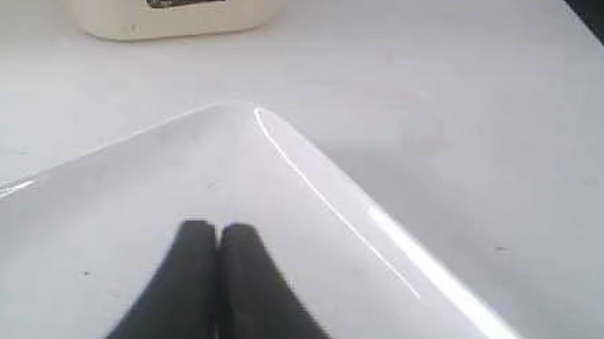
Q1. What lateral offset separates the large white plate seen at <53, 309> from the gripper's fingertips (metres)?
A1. 0.069 m to the left, roughly.

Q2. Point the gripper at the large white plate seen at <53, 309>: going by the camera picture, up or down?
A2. Shift down, then it points at the large white plate seen at <53, 309>.

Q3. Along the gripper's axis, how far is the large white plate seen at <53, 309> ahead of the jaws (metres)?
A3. 0.150 m ahead.

